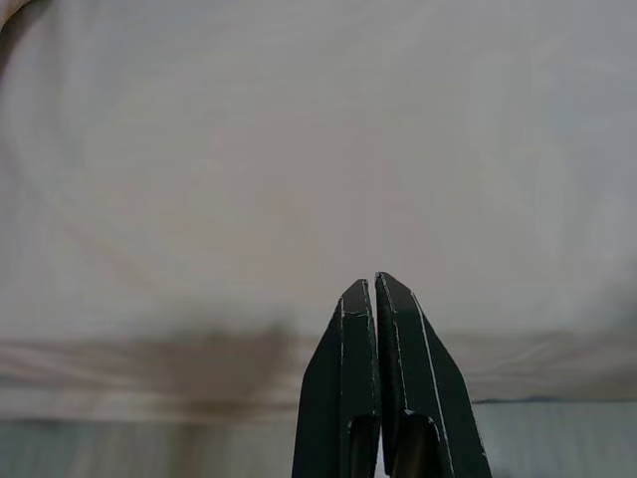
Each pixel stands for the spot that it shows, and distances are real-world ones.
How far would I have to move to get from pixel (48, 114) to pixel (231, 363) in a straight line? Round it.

11 inches.

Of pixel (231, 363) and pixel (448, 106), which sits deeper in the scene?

Pixel (448, 106).

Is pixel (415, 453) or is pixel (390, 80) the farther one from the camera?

Pixel (390, 80).

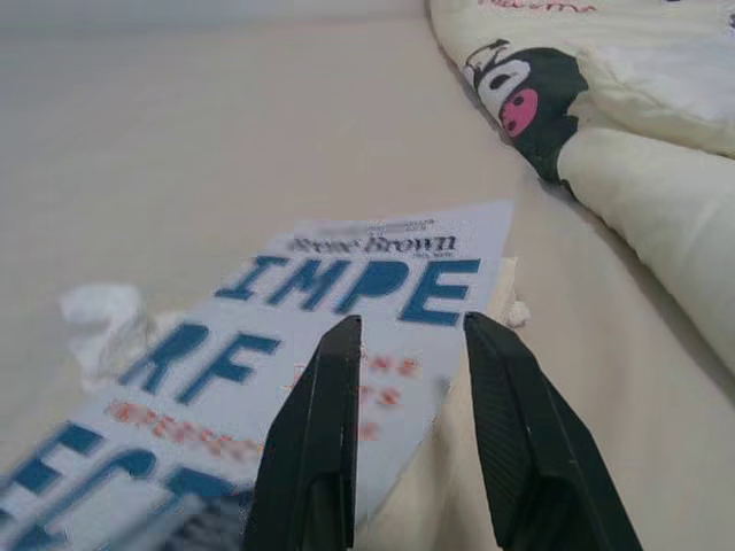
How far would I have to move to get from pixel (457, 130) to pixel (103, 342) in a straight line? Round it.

13 inches.

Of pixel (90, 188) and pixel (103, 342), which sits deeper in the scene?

Pixel (90, 188).

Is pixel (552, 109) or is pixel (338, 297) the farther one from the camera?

Pixel (552, 109).

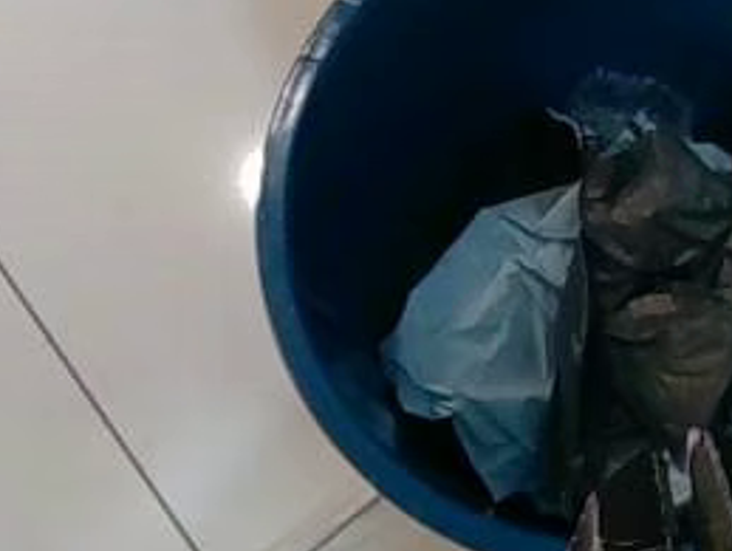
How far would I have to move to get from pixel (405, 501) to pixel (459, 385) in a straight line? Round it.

5 inches.

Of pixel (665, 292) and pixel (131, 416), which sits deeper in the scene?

Pixel (131, 416).

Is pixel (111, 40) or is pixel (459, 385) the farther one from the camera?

Pixel (111, 40).

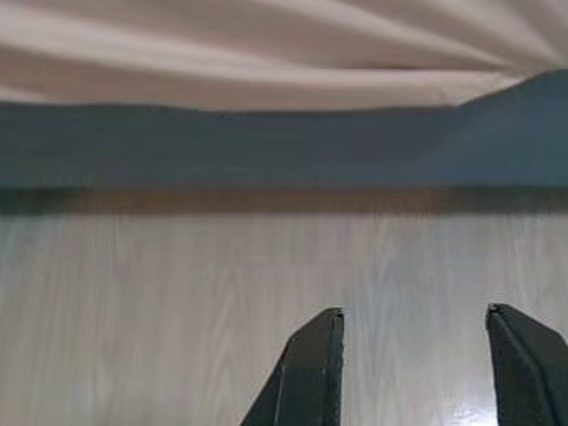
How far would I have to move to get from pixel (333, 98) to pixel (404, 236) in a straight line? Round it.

12 inches.

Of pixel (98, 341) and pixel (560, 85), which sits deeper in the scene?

Pixel (98, 341).

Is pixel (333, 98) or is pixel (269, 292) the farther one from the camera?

Pixel (269, 292).

